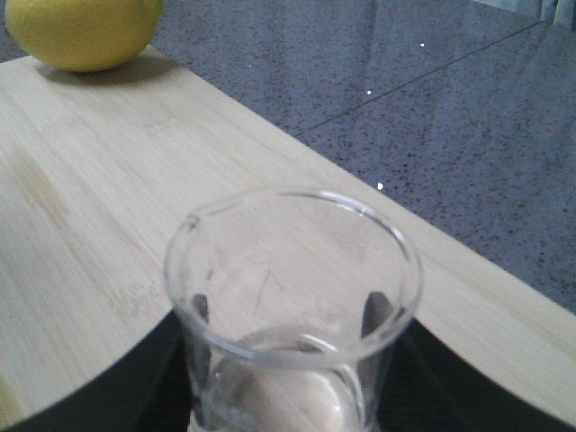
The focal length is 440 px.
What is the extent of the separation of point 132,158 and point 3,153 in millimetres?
61

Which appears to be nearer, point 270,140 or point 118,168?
point 118,168

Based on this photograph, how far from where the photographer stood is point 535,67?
0.347 meters

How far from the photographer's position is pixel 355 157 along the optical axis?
247 mm

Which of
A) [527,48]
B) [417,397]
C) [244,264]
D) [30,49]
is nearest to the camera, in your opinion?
[417,397]

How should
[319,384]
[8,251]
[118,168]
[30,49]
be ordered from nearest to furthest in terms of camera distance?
[319,384] < [8,251] < [118,168] < [30,49]

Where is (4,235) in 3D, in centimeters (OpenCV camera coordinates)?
(-11.0, 1.1, 17.1)

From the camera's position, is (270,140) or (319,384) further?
(270,140)

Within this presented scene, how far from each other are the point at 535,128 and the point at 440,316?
18.5 centimetres

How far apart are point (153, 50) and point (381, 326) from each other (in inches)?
10.51

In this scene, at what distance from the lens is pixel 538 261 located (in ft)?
0.631

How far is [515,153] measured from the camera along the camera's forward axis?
25.5cm

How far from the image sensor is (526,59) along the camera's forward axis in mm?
357

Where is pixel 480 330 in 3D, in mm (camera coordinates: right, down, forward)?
(62, 41, 145)

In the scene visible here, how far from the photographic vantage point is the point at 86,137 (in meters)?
0.223

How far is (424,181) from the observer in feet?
0.763

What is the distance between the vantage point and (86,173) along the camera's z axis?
20.1 centimetres

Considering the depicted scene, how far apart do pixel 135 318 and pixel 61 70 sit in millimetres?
199

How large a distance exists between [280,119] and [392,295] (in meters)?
0.178

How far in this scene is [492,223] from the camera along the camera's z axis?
0.687ft

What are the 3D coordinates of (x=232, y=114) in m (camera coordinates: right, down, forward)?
(-0.033, -0.051, 0.244)

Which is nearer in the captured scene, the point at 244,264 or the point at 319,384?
the point at 319,384

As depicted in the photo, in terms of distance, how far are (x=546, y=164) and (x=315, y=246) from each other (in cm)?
18.5
